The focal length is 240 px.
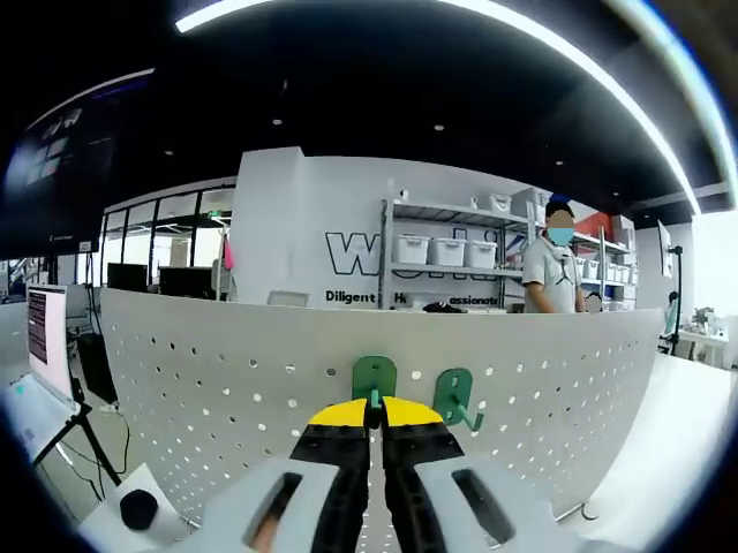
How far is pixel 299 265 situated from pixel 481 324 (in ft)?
8.398

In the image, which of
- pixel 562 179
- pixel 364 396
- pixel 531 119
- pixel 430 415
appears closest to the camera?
pixel 430 415

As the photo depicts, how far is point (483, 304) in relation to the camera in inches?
108.25

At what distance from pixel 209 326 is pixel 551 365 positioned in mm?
250

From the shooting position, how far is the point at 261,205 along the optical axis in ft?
7.925

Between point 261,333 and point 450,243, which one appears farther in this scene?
point 450,243

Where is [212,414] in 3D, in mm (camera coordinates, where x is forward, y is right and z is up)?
(140, -122, -100)

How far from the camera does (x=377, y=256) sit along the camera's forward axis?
8.650 ft

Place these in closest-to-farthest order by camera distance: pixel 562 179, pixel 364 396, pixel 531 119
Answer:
pixel 364 396
pixel 531 119
pixel 562 179

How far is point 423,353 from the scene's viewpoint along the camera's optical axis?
5.48 inches

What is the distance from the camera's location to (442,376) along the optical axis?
0.455 feet

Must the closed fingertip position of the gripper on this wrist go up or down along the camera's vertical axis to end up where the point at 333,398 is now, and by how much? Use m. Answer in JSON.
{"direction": "down", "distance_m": 0.020}

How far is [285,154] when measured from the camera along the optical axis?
2446 millimetres

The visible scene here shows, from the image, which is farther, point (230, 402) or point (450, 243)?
point (450, 243)

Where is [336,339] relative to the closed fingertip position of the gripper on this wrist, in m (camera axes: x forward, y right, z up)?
(0.014, -0.018, 0.019)

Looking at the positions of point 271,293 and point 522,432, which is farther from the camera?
point 271,293

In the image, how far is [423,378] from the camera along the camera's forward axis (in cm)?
14.0

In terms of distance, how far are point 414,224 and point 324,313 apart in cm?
262.6

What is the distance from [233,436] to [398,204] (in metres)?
2.121

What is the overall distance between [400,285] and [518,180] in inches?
84.75

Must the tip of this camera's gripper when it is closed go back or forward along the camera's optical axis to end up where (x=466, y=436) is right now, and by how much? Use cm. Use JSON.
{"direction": "forward", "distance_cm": 1.8}

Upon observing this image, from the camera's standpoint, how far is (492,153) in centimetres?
232.8

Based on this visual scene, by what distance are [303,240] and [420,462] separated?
265.3cm

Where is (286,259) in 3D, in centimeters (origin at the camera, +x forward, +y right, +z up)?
(246.8, -89.3, 26.1)

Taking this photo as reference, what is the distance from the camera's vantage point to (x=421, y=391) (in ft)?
0.460

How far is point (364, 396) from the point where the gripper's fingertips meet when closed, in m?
0.016

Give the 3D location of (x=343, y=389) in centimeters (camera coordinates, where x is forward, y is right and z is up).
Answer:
(13.9, -1.7, -6.5)
